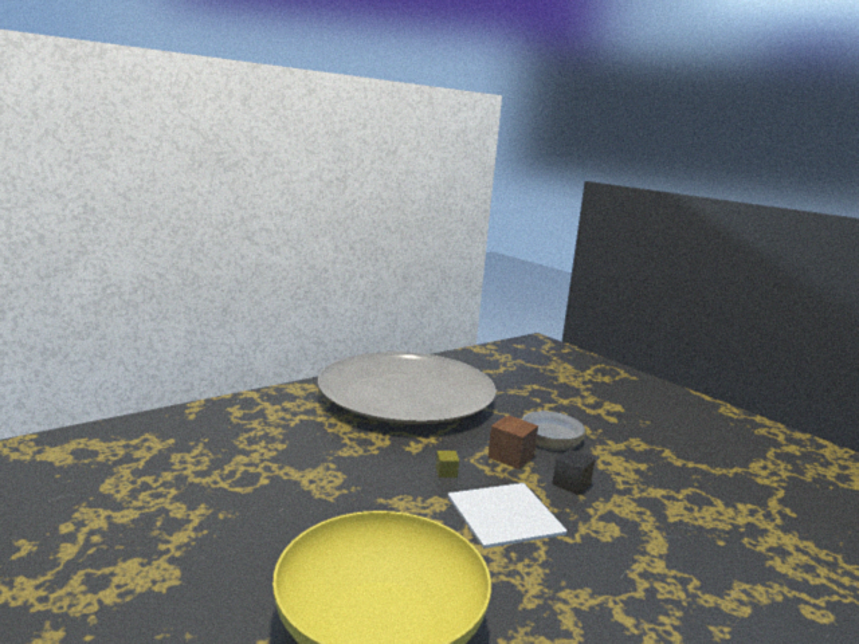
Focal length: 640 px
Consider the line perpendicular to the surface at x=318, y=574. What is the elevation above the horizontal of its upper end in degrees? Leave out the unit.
59
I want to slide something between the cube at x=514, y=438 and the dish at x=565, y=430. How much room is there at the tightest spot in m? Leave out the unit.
0.020
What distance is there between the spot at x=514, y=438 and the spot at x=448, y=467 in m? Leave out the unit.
0.085
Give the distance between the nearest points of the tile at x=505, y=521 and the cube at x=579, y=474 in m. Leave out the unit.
0.035
